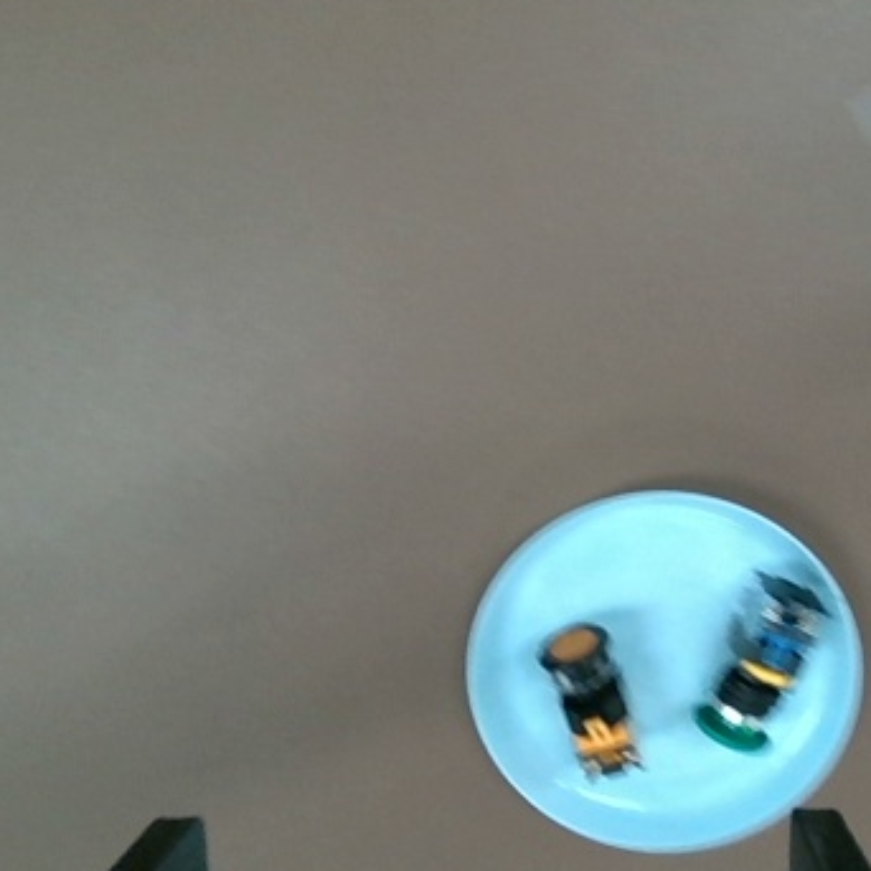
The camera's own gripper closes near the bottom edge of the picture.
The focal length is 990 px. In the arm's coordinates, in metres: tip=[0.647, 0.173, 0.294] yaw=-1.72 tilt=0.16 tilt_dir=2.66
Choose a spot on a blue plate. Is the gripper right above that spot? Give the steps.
Blue plate: at (656, 565)
Going straight down, the gripper lands at: (578, 435)
Gap right in the picture ≈ 0.036 m
Gap up in the picture ≈ -0.063 m
Picture right, in the arm's axes = (cos(yaw), sin(yaw)) = (cos(-1.72), sin(-1.72)) = (-0.149, -0.989)
Picture up, in the arm's axes = (-sin(yaw), cos(yaw)) = (0.989, -0.149)
Move = gap right × picture right + gap up × picture up = 0.036 × (-0.149, -0.989) + (-0.063) × (0.989, -0.149) = (-0.068, -0.026) m
Goal = tip + move = (0.647, 0.173) + (-0.068, -0.026) = (0.579, 0.147) m
Length of the move = √((-0.068)² + (-0.026)²) = 0.073 m
Lined up (within 0.02 m)? 0.073 ≥ 0.02, so no
